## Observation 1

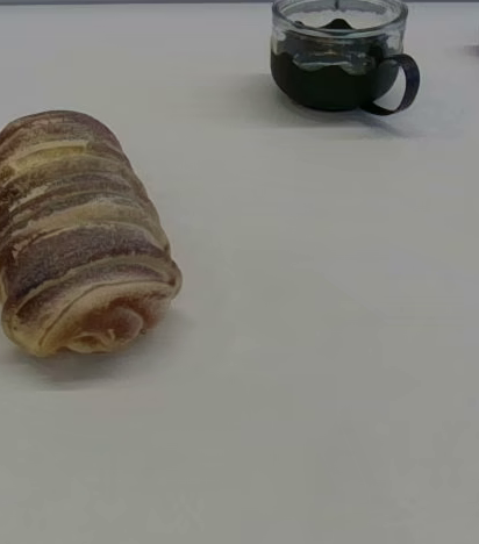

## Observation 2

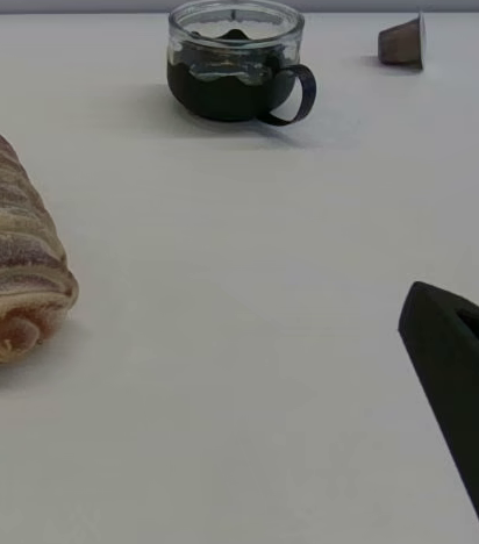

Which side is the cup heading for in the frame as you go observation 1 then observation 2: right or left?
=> left
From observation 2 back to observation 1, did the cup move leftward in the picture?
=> no
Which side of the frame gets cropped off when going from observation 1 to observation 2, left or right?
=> left
